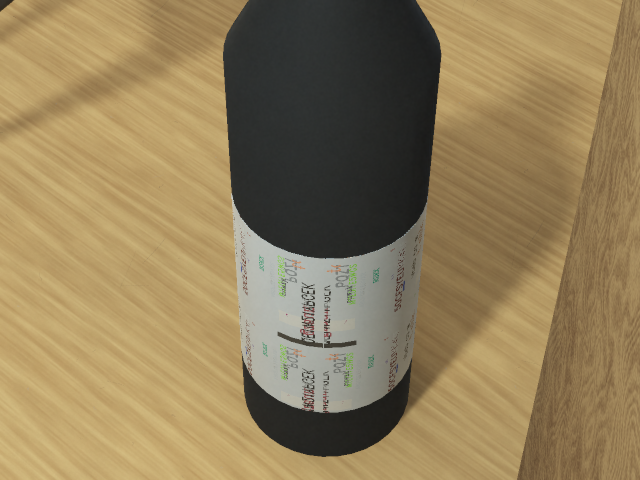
- i need the depth for the spot at pixel (397,113)
(Unit: cm) Roughly is fine. Say it as you would aloud.
- Fifty-one centimetres
- Could you estimate how far the spot at pixel (354,438) is from the camera (cm)? Roughly is fine. Say it as you would aloud.
- Sixty-seven centimetres
- I'd like the distance from the camera to the spot at pixel (108,406). (Unit: cm) Roughly is fine. Say it as you would aloud.
- Seventy centimetres
- Between the spot at pixel (353,394) and the spot at pixel (167,270), which is further from where the shot was taken?
- The spot at pixel (167,270)
- Range to the spot at pixel (283,467) (cm)? Roughly is fine. Say it as you would aloud.
- Sixty-eight centimetres
- Work out how far the spot at pixel (509,476) is from the camera's viewpoint. (Unit: cm) Roughly is fine. Say it as you would aloud.
- Sixty-seven centimetres
